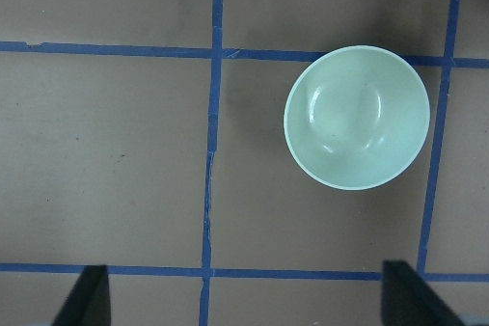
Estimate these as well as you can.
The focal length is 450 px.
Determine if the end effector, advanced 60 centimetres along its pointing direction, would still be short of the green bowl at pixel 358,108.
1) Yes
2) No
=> 2)
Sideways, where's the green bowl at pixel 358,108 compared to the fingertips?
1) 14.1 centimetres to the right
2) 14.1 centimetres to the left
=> 1)
